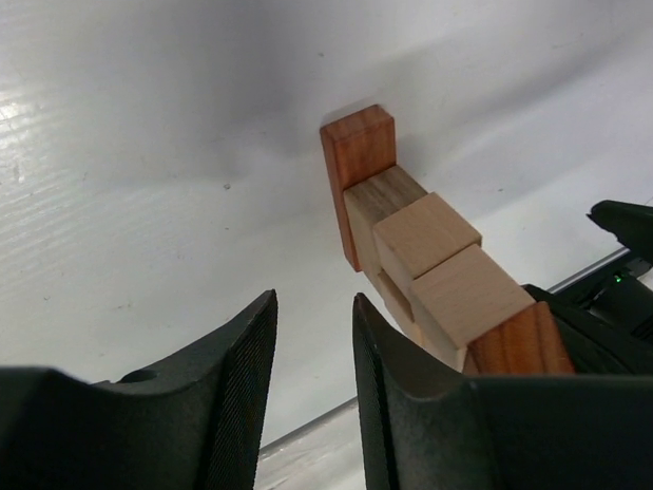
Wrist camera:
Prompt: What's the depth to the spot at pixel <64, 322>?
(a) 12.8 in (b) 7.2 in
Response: (b) 7.2 in

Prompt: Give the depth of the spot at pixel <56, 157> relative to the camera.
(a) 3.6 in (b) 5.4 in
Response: (b) 5.4 in

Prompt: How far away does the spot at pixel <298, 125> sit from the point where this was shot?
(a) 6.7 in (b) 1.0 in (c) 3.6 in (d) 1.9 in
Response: (a) 6.7 in

